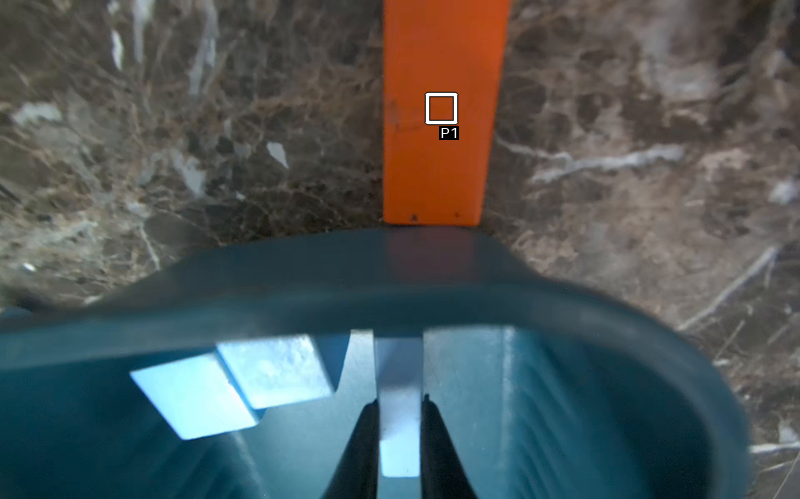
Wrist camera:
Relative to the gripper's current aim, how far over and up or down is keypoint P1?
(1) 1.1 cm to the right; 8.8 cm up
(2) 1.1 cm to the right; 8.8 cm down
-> 1
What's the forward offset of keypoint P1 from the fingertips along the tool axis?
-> 1.9 cm.
